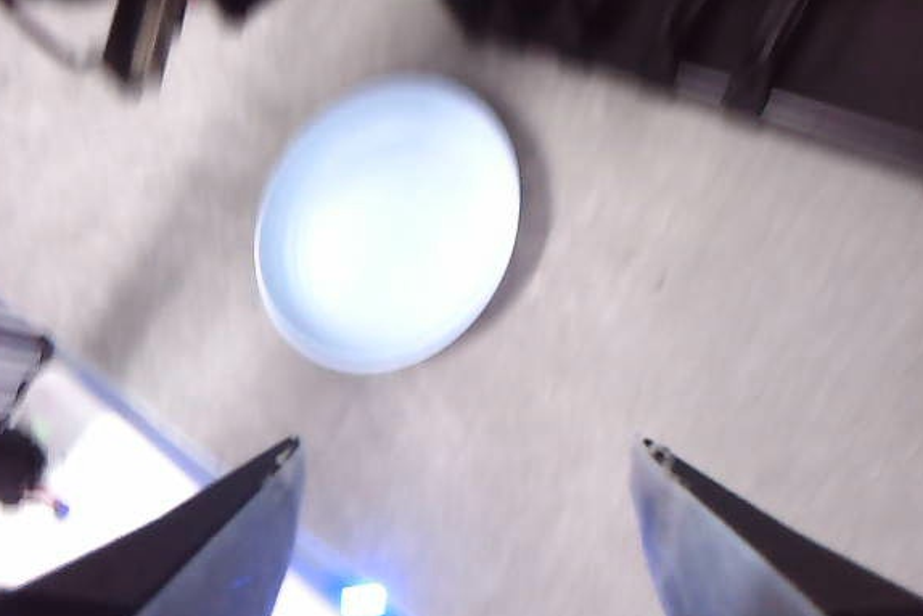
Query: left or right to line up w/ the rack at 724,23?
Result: Right.
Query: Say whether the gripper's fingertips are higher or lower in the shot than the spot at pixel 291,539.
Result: Higher.
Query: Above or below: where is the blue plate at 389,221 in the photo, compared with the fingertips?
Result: Above.
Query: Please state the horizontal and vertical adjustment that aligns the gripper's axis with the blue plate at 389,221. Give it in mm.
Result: Left 62 mm and down 48 mm.
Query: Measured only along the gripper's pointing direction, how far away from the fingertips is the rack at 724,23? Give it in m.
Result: ~0.351 m.
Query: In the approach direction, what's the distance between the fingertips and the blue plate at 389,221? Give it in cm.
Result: ~37.8 cm.
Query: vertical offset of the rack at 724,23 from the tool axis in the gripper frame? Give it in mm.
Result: Up 78 mm.
